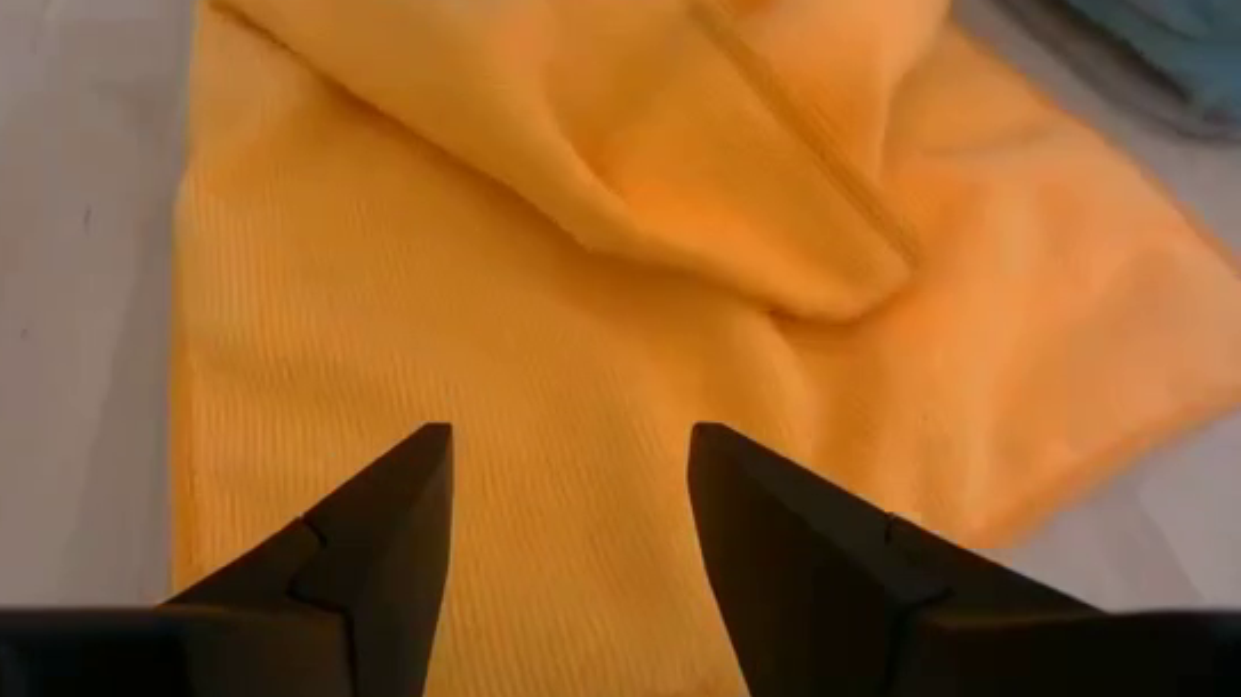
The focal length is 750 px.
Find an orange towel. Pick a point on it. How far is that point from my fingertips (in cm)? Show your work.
Where the fingertips would meet: pixel (584, 451), depth ≈ 10.9 cm
Orange towel: pixel (593, 213), depth ≈ 17.4 cm
Forward = object depth - fingertip depth = 17.4 - 10.9 = 6.5 cm
Right of the fingertips ≈ 0.8 cm
Down from the fingertips ≈ -4.4 cm
Distance = sqrt(forward^2 + right^2 + down^2) = sqrt(6.5^2 + 0.8^2 + (-4.4)^2) = 7.9 cm
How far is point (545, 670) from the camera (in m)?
0.14
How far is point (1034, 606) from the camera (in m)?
0.06
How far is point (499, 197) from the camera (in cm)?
19.6
